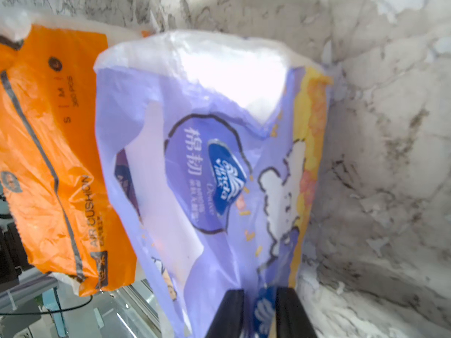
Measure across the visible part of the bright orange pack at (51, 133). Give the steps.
True size: about 14.6 cm
Endpoints: (46, 271), (56, 16)
Apparent size = sqrt((56 - 46)^2 + (271 - 16)^2) = 255 px
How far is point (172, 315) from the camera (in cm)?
11.8
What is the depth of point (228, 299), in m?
0.083
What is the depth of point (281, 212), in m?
0.076
